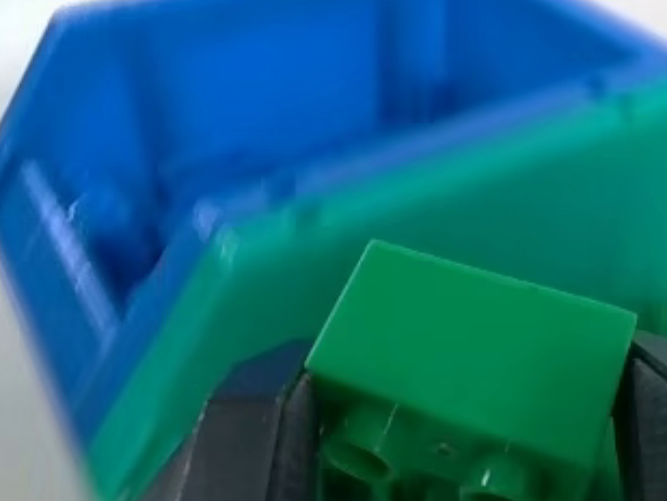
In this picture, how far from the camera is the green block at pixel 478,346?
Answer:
9.1 centimetres.
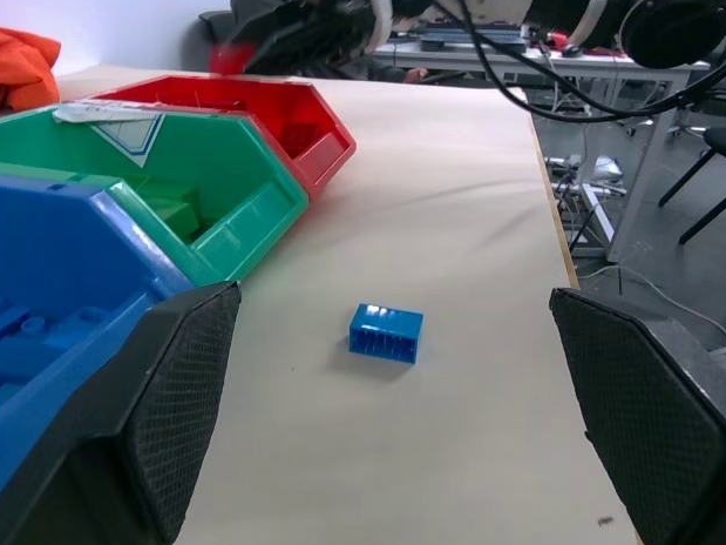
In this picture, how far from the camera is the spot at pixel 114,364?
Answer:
6.4 centimetres.
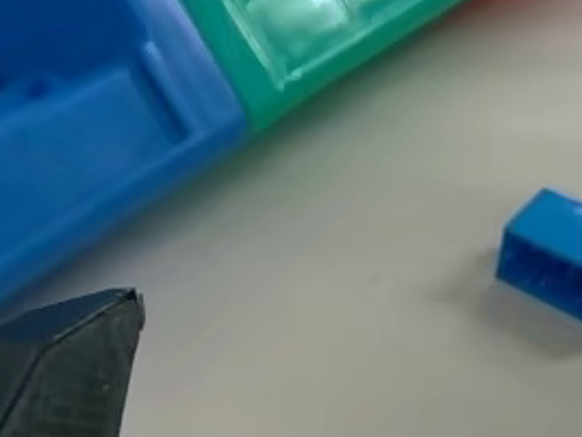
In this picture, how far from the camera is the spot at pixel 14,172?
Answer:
15.8 centimetres.
